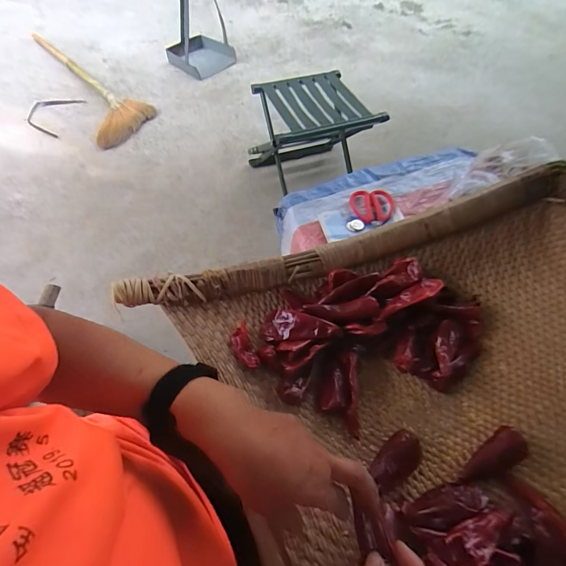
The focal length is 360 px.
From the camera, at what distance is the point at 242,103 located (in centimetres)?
171.9

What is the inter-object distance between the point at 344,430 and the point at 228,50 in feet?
6.72

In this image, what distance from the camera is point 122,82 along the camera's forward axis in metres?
1.80

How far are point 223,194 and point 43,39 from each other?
1.49 m

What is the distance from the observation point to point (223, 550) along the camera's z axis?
0.33 metres

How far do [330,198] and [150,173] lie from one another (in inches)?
40.83

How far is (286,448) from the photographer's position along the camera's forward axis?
0.29 metres

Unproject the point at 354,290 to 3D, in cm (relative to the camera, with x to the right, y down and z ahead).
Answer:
(9.6, 1.0, 49.2)

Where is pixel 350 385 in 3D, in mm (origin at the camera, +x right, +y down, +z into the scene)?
(84, 128, 459)

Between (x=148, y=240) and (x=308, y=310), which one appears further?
(x=148, y=240)

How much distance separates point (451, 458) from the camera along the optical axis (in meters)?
0.45

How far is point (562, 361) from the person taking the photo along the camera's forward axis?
518mm

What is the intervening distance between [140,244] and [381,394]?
3.238 ft

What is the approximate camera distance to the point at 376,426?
0.47m

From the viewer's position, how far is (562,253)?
56.3cm

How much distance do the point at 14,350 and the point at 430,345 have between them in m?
0.47

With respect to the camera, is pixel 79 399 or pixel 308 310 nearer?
pixel 79 399

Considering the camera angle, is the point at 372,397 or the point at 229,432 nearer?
the point at 229,432

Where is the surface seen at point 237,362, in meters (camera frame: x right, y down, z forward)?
(-0.058, 0.099, 0.457)

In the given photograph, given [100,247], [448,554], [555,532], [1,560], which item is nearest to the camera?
[1,560]

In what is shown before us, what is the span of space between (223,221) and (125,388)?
107.0 cm

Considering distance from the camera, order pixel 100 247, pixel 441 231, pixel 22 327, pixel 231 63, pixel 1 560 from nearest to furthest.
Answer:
pixel 1 560 → pixel 22 327 → pixel 441 231 → pixel 100 247 → pixel 231 63

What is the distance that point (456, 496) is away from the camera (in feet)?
1.35
